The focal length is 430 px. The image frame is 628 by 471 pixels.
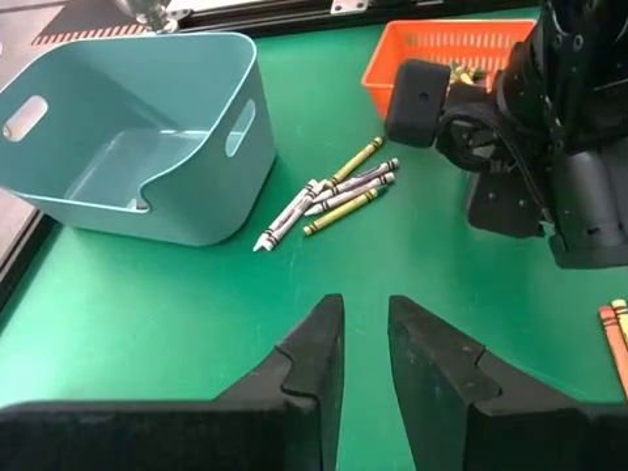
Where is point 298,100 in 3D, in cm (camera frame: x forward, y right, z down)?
(51.3, -1.8, -16.3)

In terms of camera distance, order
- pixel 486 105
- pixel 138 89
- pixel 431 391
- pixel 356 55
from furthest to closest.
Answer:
1. pixel 356 55
2. pixel 138 89
3. pixel 486 105
4. pixel 431 391

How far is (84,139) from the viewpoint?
51.3 centimetres

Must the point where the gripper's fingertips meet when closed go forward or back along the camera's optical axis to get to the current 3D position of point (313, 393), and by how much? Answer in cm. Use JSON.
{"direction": "back", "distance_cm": 5.0}

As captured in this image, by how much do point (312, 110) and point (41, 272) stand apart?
0.342 metres

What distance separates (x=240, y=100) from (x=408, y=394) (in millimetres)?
312

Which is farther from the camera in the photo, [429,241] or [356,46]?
[356,46]

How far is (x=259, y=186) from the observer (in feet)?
1.395

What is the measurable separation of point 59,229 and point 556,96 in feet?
1.639

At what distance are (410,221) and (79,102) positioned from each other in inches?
15.96

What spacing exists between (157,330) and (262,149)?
193 millimetres

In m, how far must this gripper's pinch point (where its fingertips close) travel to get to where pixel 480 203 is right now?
0.198

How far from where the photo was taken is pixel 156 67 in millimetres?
466

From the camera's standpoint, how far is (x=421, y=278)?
1.124 ft

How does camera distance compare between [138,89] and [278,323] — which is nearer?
[278,323]

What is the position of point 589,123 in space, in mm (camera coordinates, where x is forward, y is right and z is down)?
(171, 115, -47)

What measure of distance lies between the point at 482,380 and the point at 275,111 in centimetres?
48.4

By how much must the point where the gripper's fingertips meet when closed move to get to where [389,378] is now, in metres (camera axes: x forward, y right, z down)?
(0.195, 0.041, 0.084)

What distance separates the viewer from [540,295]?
311 millimetres

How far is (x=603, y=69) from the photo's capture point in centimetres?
16.1

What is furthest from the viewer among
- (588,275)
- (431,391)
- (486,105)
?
(588,275)

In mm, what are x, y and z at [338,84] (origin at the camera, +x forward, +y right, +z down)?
(513, 30, -183)

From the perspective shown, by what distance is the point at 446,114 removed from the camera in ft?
0.931

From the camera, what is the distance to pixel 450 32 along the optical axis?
0.446 meters

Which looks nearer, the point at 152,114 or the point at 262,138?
the point at 262,138

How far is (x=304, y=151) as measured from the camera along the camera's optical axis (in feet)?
1.508

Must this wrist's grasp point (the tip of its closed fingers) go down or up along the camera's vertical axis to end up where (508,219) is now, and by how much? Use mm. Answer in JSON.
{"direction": "up", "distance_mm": 31}
